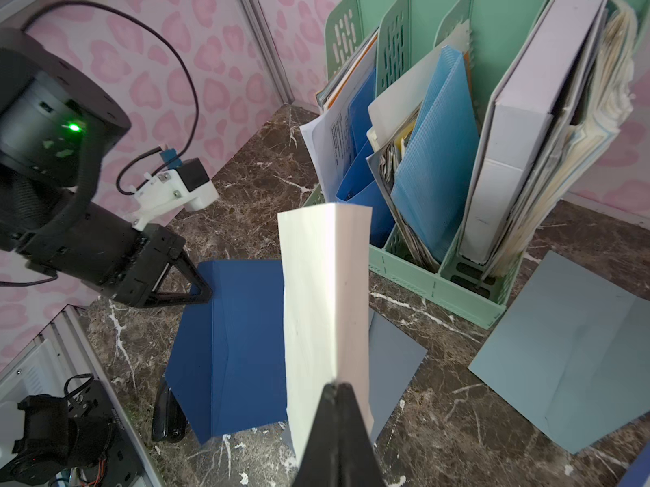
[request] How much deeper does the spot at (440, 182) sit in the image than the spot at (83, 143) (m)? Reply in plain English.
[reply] Roughly 0.133 metres farther from the camera.
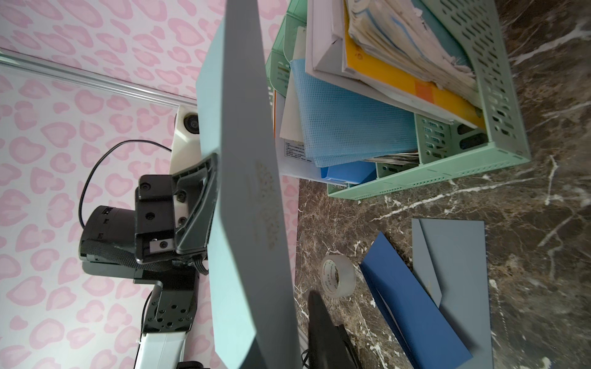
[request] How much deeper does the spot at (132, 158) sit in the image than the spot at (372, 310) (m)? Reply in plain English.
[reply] Roughly 0.226 metres farther from the camera.
